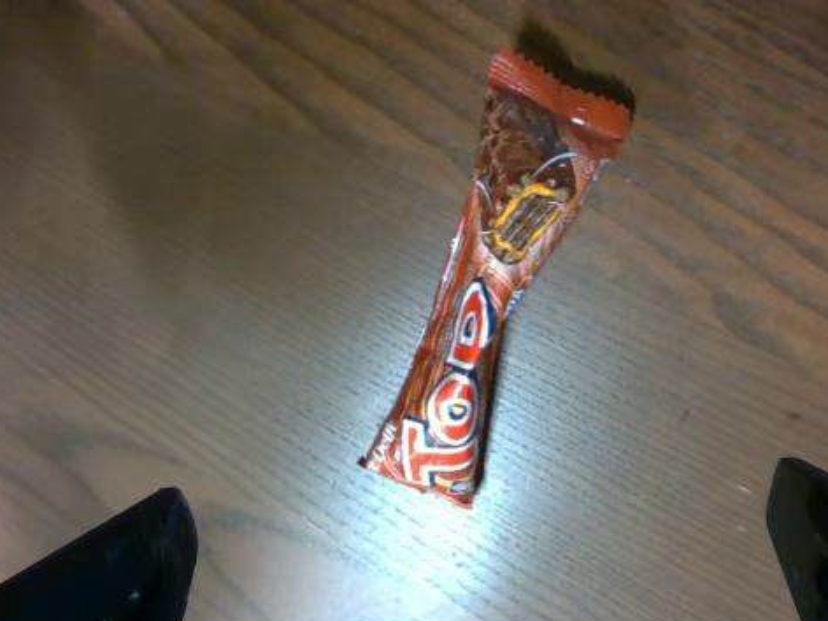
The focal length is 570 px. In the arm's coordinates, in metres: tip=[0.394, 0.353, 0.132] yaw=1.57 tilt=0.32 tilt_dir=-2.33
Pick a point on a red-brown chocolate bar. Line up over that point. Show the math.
Red-brown chocolate bar: at (556, 128)
Where the gripper would land: (546, 330)
Offset right in the picture ≈ 0.003 m
Offset up in the picture ≈ 0.075 m
Picture right, in the arm's axes = (cos(yaw), sin(yaw)) = (cos(1.57), sin(1.57)) = (0.001, 1.000)
Picture up, in the arm's axes = (-sin(yaw), cos(yaw)) = (-1.000, 0.001)
Move = offset right × picture right + offset up × picture up = 0.003 × (0.001, 1.000) + 0.075 × (-1.000, 0.001) = (-0.075, 0.003) m
New position = tip + move = (0.394, 0.353) + (-0.075, 0.003) = (0.319, 0.356) m
Length of the move = √((-0.075)² + 0.003²) = 0.075 m
Lined up already (within 0.02 m)? 0.075 ≥ 0.02, so no
